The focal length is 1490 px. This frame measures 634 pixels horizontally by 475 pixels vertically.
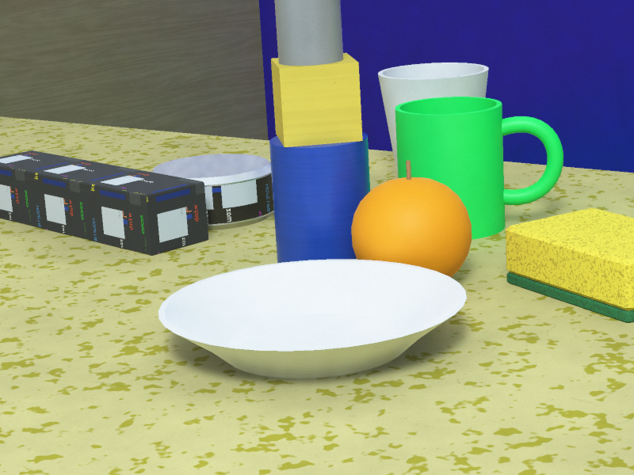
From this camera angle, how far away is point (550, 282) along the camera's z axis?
2.545 feet

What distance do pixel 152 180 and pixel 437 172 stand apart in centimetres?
18.3

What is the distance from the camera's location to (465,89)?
1008mm

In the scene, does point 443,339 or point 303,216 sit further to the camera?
point 303,216

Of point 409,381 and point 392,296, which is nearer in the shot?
point 409,381

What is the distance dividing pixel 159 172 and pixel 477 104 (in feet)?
0.70

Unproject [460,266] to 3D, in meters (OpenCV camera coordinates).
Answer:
(0.077, 0.016, 0.798)

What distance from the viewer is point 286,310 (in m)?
0.76

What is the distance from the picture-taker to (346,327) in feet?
2.42

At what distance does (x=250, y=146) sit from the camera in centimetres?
123.5

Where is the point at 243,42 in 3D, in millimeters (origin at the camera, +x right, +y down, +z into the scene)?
(-240, -639, 4862)

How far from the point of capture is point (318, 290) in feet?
2.54

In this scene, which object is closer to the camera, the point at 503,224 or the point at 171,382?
the point at 171,382

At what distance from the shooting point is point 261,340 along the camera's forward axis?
0.73m

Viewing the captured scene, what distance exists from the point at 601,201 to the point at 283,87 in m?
0.27

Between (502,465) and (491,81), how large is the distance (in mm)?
3807

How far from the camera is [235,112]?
487.6 centimetres
